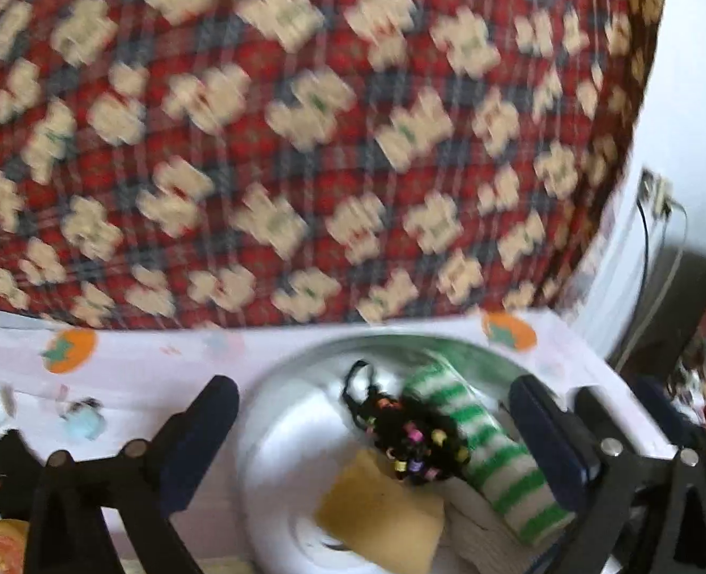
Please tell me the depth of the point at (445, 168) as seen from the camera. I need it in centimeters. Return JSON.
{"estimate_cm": 32.7}
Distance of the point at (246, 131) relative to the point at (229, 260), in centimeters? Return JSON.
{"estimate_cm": 13.6}
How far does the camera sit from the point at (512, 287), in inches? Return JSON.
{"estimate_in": 18.0}
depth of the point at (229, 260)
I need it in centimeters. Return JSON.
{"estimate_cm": 32.7}
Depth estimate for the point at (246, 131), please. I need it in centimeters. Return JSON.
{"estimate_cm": 25.2}
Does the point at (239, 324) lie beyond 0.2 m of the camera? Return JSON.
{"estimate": true}
